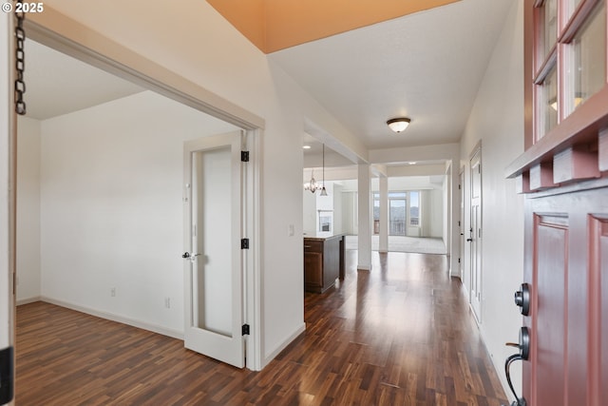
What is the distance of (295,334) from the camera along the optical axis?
304 cm

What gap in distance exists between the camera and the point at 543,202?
0.76 metres

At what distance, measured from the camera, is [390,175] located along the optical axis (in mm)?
9430

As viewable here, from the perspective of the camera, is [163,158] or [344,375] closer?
[344,375]

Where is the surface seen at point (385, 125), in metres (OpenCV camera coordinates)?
(1.39, -1.31, 4.72)

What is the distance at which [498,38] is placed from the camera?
2244 millimetres

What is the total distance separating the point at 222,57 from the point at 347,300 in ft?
12.1

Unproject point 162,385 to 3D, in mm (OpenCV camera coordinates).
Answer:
(-1139, 1473, 2234)

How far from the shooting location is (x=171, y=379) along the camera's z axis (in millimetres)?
2307

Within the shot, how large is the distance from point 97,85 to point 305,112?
94.5 inches

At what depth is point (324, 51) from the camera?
97.5 inches

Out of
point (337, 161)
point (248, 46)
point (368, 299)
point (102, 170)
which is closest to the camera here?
point (248, 46)

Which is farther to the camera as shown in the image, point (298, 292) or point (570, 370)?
point (298, 292)

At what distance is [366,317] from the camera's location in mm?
3654

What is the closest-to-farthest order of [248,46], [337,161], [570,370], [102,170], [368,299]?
[570,370] < [248,46] < [102,170] < [368,299] < [337,161]

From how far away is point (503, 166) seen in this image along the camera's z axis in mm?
2072

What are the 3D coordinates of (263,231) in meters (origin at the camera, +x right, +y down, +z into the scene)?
(-0.36, 0.26, 2.49)

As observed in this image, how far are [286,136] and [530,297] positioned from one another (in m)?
2.41

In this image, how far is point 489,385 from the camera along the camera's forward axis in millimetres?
2225

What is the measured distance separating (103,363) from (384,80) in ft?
12.9

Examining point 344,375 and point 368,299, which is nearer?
point 344,375

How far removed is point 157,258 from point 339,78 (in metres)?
2.88

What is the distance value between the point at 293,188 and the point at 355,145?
2.84 meters
